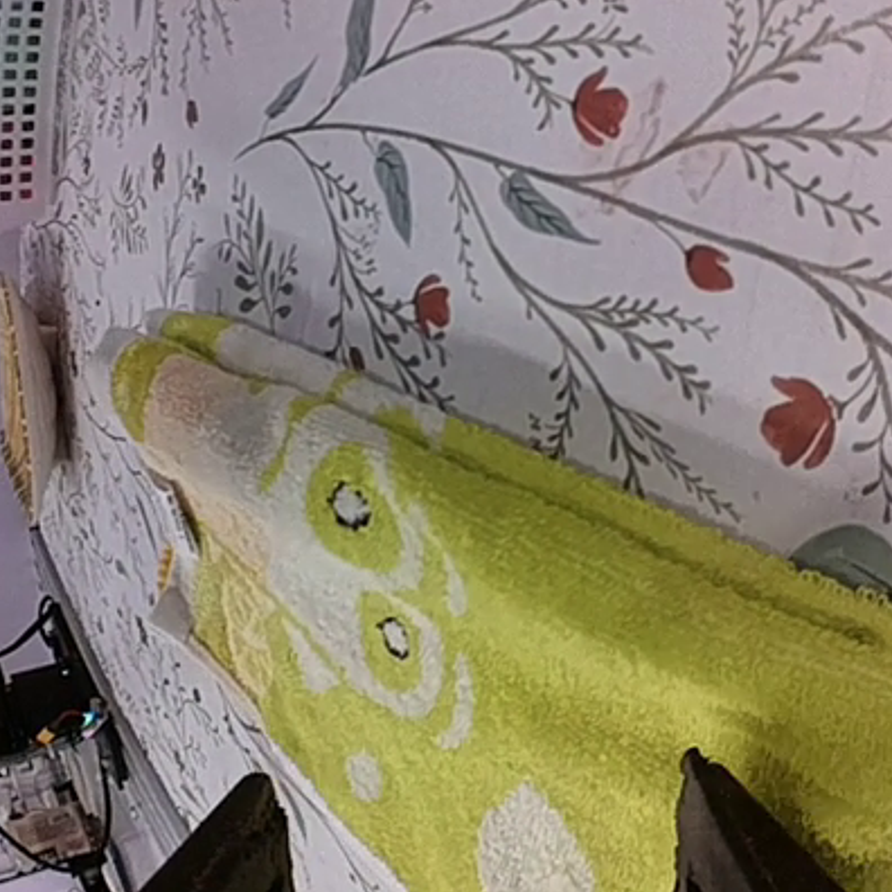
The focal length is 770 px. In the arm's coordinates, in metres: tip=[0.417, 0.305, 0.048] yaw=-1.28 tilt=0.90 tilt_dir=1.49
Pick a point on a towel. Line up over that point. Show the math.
Towel: pixel (485, 643)
Spot straight below the gripper: (608, 735)
Offset right in the image ≈ -0.028 m
Offset up in the image ≈ 0.007 m
Image right, in the arm's axes = (cos(yaw), sin(yaw)) = (cos(-1.28), sin(-1.28)) = (0.287, -0.958)
Image up, in the arm's axes = (-sin(yaw), cos(yaw)) = (0.958, 0.287)
Move = offset right × image right + offset up × image up = -0.028 × (0.287, -0.958) + 0.007 × (0.958, 0.287) = (-0.001, 0.029) m
Target = tip + move = (0.417, 0.305) + (-0.001, 0.029) = (0.416, 0.334) m
Length of the move = √((-0.001)² + 0.029²) = 0.029 m
Lined up already (within 0.02 m)? 0.029 ≥ 0.02, so no
